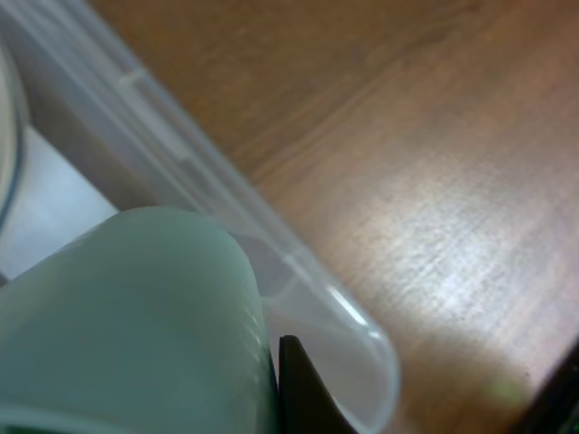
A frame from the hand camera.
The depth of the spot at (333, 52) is 30.0 centimetres.
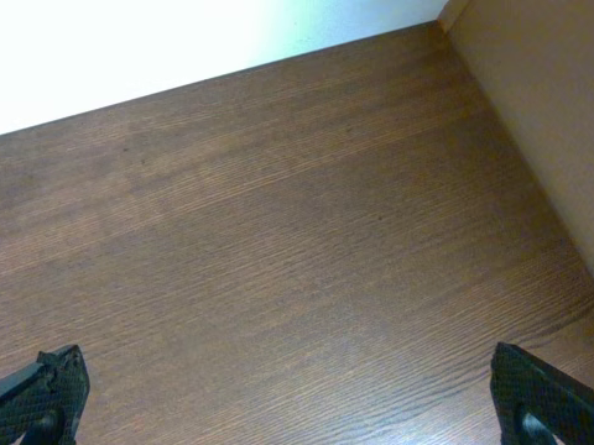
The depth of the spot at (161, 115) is 44.7 centimetres.
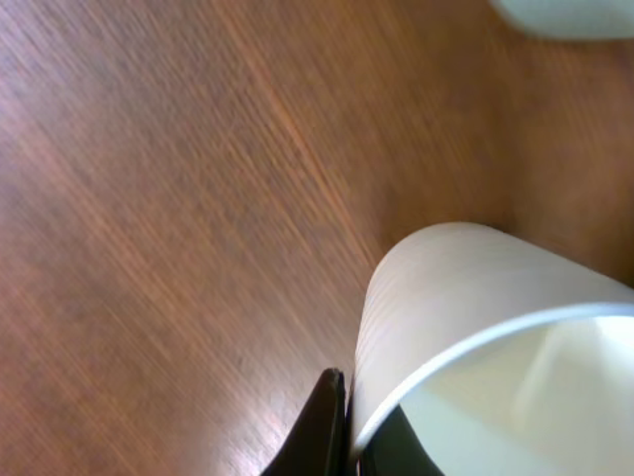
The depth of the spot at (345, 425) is 7.6 centimetres.
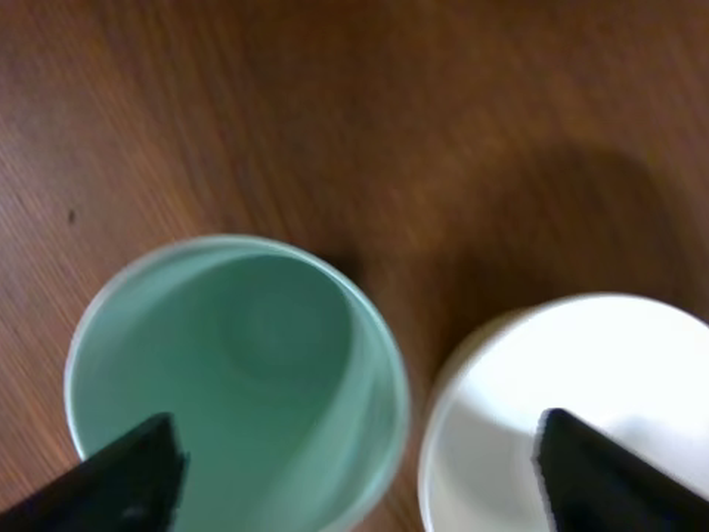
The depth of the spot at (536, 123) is 19.4 centimetres.
